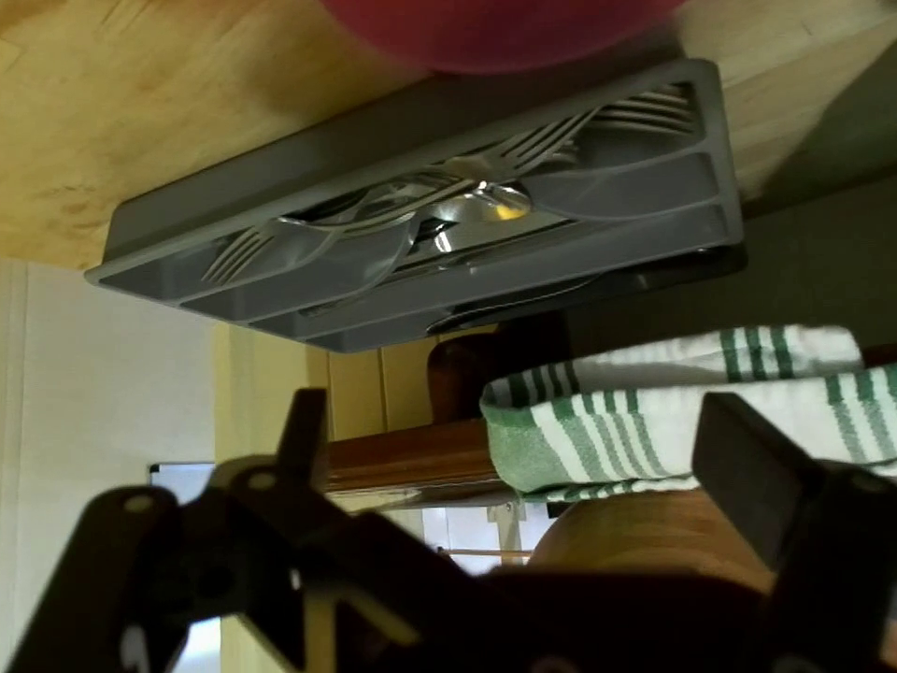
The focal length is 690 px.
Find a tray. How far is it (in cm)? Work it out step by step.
Position in the image: (281, 173)
Edge pixels: (88, 280), (730, 144)
Size in the image = sqrt((730 - 88)^2 + (280 - 144)^2) = 656 px
True size: about 31.0 cm
Depth = focal length * true size / size in the image = 690 * 31.0 / 656 = 32.6 cm
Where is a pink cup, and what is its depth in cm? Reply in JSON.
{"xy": [505, 34], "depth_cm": 12.9}
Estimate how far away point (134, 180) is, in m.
0.352
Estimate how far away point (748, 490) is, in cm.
13.7
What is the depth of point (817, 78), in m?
0.309
